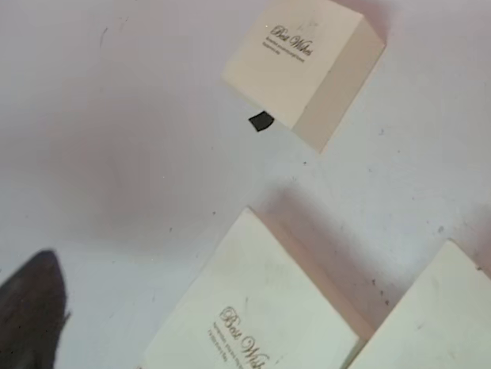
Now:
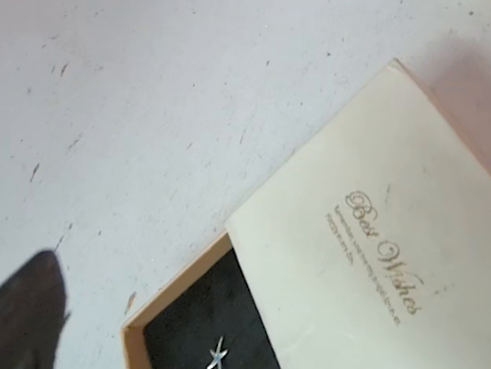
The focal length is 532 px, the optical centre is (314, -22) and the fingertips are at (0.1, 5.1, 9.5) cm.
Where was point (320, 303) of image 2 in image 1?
out of view
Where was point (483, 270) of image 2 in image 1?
[303, 337]
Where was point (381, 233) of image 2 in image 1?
[243, 332]
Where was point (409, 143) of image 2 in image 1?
[257, 264]
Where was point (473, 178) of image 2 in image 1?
[297, 278]
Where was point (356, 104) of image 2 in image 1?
[224, 244]
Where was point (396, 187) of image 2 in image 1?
[251, 297]
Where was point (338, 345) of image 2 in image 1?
out of view
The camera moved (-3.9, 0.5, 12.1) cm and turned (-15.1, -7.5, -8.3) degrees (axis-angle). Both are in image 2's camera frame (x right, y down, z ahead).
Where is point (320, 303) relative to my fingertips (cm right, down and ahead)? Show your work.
In image 1: out of view, so can't triangulate
Estimated depth ≈ 18.0 cm
Right of the camera ≈ 0.2 cm
Down from the camera ≈ 10.3 cm
From the fingertips = (right, down, depth) - fingertips = (0.2, 10.3, 18.0) - (0.1, 5.1, 9.5) = (0.1, 5.2, 8.5) cm
If I closed now, would that point be between the fingertips? no
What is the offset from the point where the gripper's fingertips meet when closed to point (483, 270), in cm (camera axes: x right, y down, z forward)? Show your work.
In image 1: (303, 337)
Lens distortion: small
Corrected for the turn = (303, 337) rotated by (15.1, 7.5, 8.3) degrees = (334, 161)
Parallax in x = 334 - 483 = -149 px
Pixels from centre = 334 - 314 = 20 px
Depth = (focal length × move right - pixels from centre × move ahead) / parallax = (532 × (-3.9) - 20 × 12.1) / (-149) = (-2074.8 - 242) / (-149) = -2316.8 / (-149) = 15.5 cm
Right of the camera ≈ 4.9 cm
Down from the camera ≈ 7.9 cm
From the fingertips = (right, down, depth) - fingertips = (4.9, 7.9, 15.5) - (0.1, 5.1, 9.5) = (4.8, 2.8, 6.0) cm
If I closed now, would that point be between the fingertips? no
